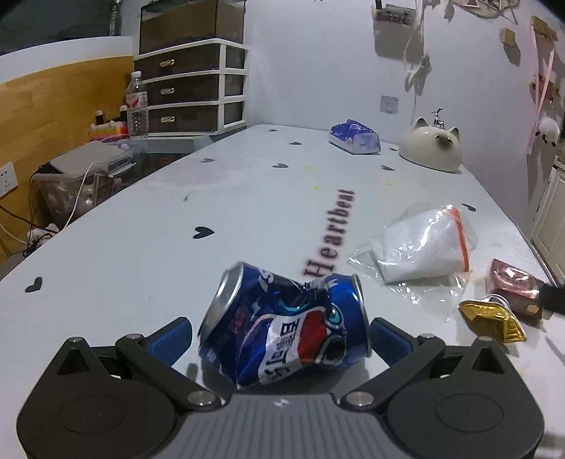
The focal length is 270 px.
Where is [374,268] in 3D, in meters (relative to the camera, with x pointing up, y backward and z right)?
(-0.037, -0.254, 0.091)

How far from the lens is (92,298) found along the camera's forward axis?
196 millimetres

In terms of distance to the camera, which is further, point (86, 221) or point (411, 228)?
point (86, 221)

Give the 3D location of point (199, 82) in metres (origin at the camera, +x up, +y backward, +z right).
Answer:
(0.427, -0.663, -0.234)

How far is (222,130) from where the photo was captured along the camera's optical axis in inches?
29.56

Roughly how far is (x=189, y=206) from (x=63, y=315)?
219mm

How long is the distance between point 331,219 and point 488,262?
0.22 metres

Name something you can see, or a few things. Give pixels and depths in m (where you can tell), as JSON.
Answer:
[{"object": "clear plastic bag", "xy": [421, 246]}, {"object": "pale table", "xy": [245, 211], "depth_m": 0.343}, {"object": "crushed can", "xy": [286, 328], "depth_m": 0.130}]

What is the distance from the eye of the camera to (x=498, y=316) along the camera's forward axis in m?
0.17

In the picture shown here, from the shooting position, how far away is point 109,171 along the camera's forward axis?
57.9 centimetres

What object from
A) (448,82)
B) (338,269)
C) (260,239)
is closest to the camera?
(338,269)

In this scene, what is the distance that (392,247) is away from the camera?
25.0 centimetres

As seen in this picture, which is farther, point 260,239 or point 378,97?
point 378,97

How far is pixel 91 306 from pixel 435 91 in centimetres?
94.3

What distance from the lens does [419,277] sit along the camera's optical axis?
0.23 metres

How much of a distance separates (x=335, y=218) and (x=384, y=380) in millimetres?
283

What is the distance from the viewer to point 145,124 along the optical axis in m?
0.74

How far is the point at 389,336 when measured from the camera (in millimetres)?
112
